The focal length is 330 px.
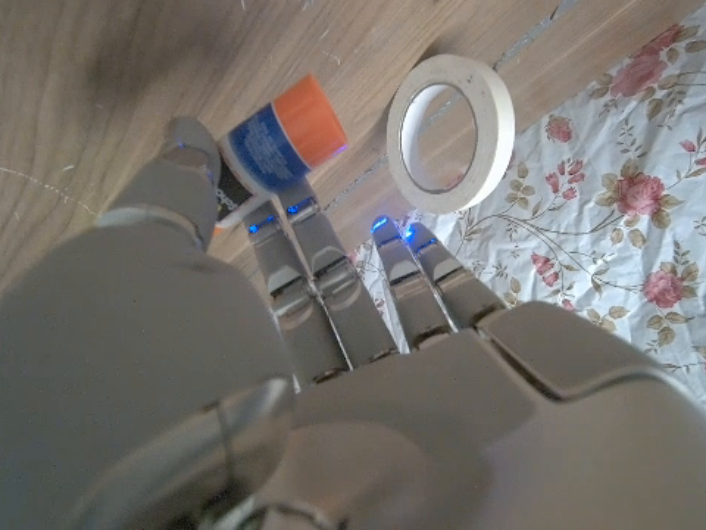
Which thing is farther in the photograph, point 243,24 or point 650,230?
point 650,230

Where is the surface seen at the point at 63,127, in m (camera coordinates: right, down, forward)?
(-0.155, -0.068, 0.190)

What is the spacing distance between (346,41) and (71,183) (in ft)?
0.650

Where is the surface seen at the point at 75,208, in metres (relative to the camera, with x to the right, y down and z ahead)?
(-0.197, -0.037, 0.249)

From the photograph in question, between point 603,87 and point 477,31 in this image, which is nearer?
point 477,31

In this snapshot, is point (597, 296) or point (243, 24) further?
point (597, 296)

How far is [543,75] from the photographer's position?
389 millimetres

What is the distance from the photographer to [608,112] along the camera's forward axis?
46.1cm

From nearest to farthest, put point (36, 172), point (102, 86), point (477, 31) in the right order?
1. point (102, 86)
2. point (36, 172)
3. point (477, 31)

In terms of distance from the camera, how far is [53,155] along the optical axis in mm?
203

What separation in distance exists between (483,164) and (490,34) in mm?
116

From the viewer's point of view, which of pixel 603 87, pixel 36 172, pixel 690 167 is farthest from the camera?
pixel 603 87

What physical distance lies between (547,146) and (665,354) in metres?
0.327

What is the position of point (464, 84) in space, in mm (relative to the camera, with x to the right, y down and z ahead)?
(82, -120, 238)

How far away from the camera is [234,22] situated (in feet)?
0.583

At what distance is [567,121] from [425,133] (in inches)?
10.89

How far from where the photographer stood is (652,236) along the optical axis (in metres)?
0.434

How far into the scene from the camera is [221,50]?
0.188m

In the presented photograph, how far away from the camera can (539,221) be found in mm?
523

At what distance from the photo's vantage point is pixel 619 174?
453 millimetres

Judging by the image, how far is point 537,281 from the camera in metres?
0.532

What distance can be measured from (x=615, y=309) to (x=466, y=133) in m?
0.333

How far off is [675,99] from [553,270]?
0.826 feet
